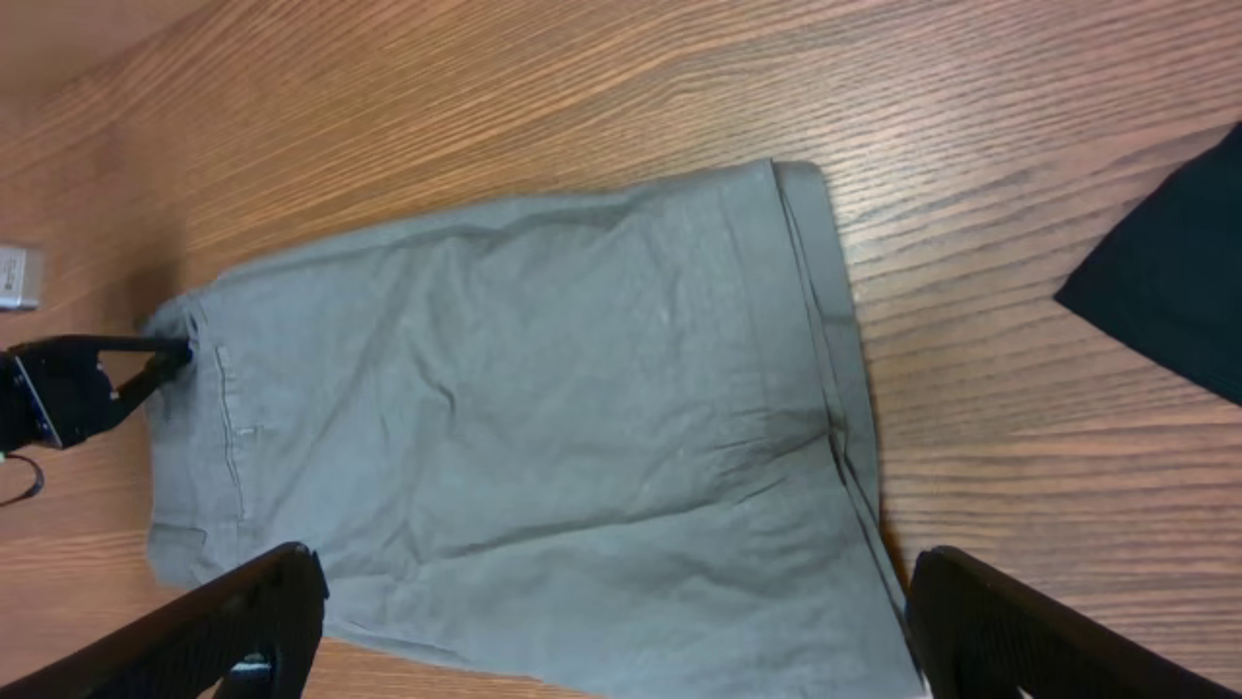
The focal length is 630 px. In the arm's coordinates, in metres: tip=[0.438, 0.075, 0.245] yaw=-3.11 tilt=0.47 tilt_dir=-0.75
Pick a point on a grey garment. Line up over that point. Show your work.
Grey garment: pixel (519, 397)
Going straight down, the gripper lands at: (779, 367)
Offset right in the picture ≈ -0.155 m
Offset up in the picture ≈ -0.026 m
Picture right, in the arm's axes = (cos(yaw), sin(yaw)) = (cos(-3.11), sin(-3.11)) = (-1.000, -0.032)
Picture up, in the arm's axes = (-sin(yaw), cos(yaw)) = (0.032, -1.000)
Move = offset right × picture right + offset up × picture up = -0.155 × (-1.000, -0.032) + (-0.026) × (0.032, -1.000) = (0.154, 0.031) m
New position = tip + move = (0.438, 0.075) + (0.154, 0.031) = (0.592, 0.106) m
Distance to move = √(0.154² + 0.031²) = 0.157 m
Already lined up (within 0.02 m)? 0.157 ≥ 0.02, so no
